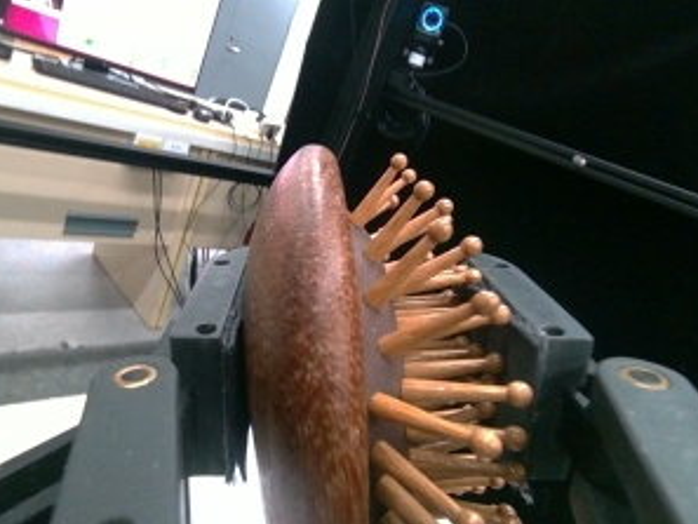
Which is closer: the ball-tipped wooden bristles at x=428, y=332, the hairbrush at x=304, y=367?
Between the ball-tipped wooden bristles at x=428, y=332 and the hairbrush at x=304, y=367, the lens is nearest to the hairbrush.

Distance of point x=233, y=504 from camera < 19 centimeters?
No.

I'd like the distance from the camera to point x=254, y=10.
Point x=254, y=10 is at a depth of 418 centimeters.

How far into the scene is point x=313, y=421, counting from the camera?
Looking through the camera, point x=313, y=421 is about 7 centimeters away.

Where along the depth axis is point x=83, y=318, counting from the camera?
Point x=83, y=318 has a depth from the camera of 161 centimeters.

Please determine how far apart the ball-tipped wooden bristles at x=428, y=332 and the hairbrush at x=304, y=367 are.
Between the ball-tipped wooden bristles at x=428, y=332 and the hairbrush at x=304, y=367, the distance is 3 centimeters.

